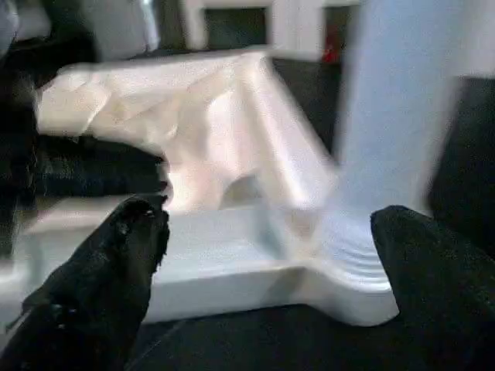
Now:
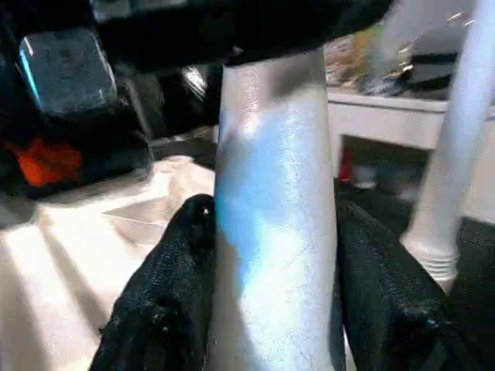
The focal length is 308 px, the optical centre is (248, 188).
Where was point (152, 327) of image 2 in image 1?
on the gripper
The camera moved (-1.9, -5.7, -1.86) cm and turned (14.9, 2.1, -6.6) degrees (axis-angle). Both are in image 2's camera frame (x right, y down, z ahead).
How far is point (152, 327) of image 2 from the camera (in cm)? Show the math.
In image 1: it moves with the camera, so can't triangulate
Depth by eye ≈ 6.0 cm
